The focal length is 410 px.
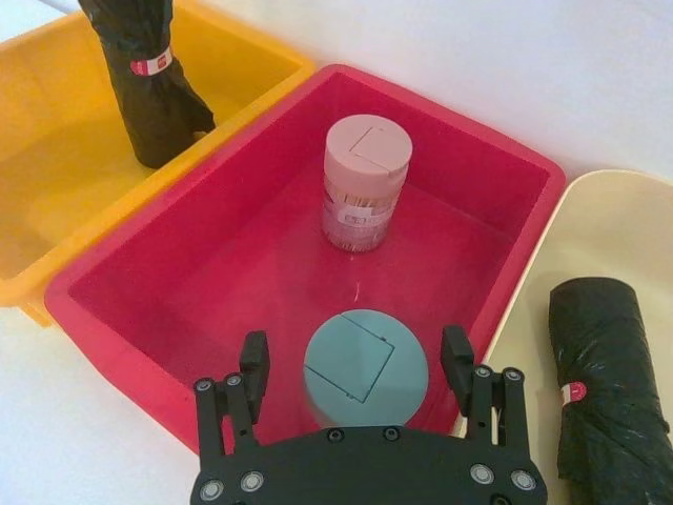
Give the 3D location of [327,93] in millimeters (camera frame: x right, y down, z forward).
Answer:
(-8, -114, 295)

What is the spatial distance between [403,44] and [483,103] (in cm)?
6.8

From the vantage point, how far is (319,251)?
11.32 inches

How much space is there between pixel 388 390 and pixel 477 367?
0.112 ft

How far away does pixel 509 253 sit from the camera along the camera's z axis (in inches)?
8.63

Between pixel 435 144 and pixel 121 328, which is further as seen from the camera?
pixel 435 144

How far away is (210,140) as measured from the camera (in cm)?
24.2

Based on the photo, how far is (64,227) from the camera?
0.926 feet

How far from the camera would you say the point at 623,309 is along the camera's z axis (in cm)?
23.6

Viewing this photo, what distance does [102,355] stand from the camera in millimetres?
170

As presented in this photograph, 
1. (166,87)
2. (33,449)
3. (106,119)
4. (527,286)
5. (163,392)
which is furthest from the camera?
(106,119)

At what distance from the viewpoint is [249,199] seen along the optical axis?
0.915 ft

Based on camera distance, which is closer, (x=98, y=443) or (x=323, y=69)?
(x=98, y=443)

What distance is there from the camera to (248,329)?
0.831 ft

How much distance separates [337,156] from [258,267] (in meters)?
0.096

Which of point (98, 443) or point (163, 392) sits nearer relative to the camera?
point (163, 392)

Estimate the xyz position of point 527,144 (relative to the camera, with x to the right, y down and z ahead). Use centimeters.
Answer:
(13.1, -7.5, 28.5)

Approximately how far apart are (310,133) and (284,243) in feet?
0.279

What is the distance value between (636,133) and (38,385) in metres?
0.374

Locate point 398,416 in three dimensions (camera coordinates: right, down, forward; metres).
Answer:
(0.022, 0.061, 0.152)

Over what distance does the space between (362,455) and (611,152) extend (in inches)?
10.04

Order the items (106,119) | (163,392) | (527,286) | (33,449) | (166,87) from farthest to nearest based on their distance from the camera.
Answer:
(106,119) > (527,286) > (166,87) > (33,449) > (163,392)

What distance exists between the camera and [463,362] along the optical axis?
0.157 meters
